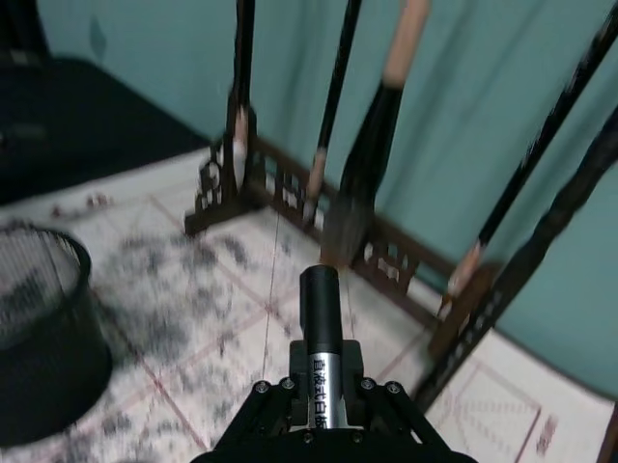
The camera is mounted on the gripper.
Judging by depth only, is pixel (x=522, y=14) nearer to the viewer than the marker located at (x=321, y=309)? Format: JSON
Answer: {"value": false}
